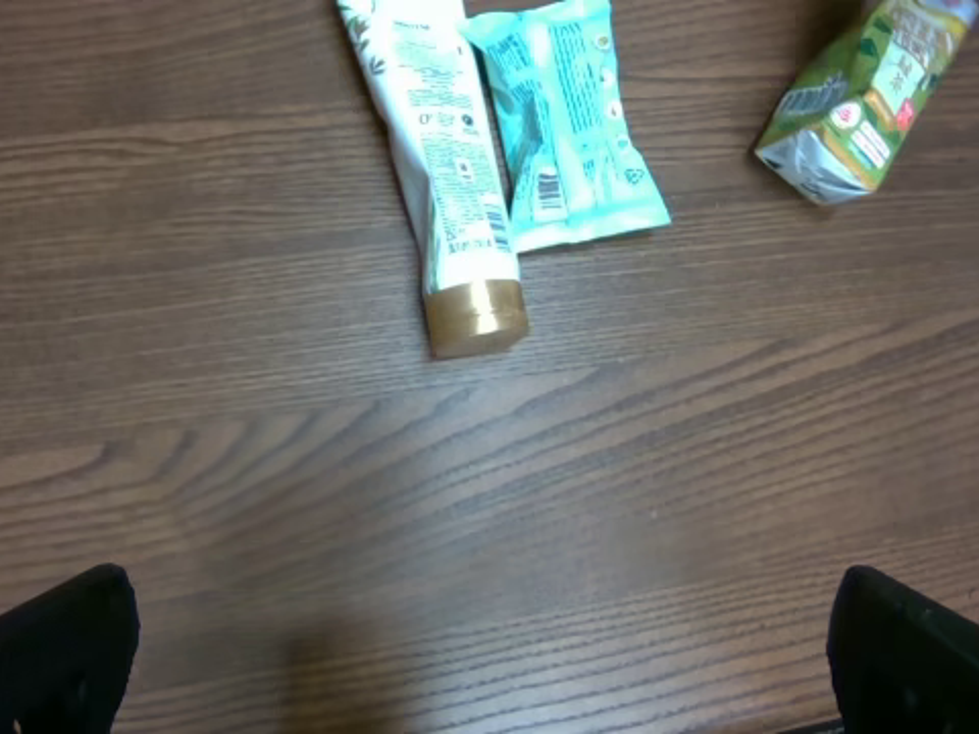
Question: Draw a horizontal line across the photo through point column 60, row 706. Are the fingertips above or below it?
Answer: The fingertips appear above point column 60, row 706 in the photo.

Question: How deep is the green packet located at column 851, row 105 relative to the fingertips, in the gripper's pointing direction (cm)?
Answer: The approach-axis offset between the TCP and the green packet located at column 851, row 105 is 28.0 centimetres.

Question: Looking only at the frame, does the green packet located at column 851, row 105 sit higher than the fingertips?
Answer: Yes.

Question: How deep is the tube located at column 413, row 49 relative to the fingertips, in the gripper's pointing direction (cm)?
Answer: The approach-axis offset between the TCP and the tube located at column 413, row 49 is 29.5 centimetres.

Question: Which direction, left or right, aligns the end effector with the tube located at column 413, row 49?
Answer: The tube located at column 413, row 49 lies to the gripper's left.

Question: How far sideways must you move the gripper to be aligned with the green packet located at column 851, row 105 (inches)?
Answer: The left/right gap between the gripper fingers and the green packet located at column 851, row 105 measures 7.4 inches to the right.

